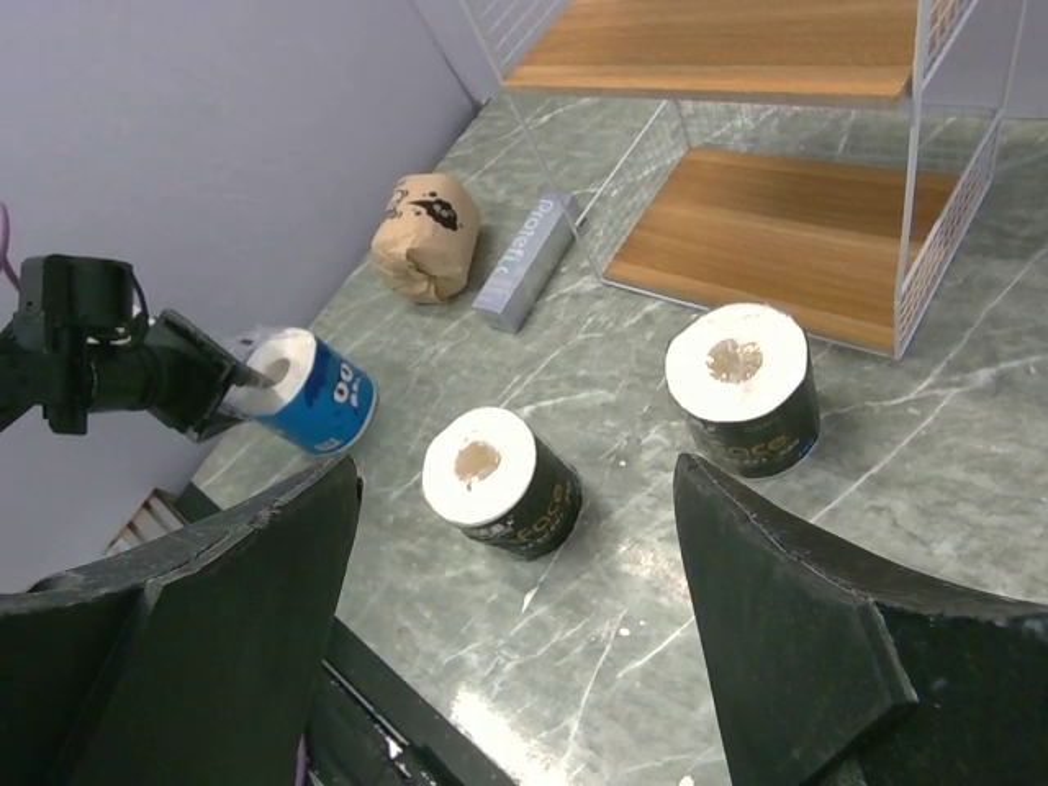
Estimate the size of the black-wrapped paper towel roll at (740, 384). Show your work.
True size ≈ 13.2 cm
Edges: (728, 307), (755, 476)
Size in the image = √((755 − 728)² + (476 − 307)²) = 171 px
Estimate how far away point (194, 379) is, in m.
0.583
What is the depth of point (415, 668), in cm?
54.9
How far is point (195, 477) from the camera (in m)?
0.813
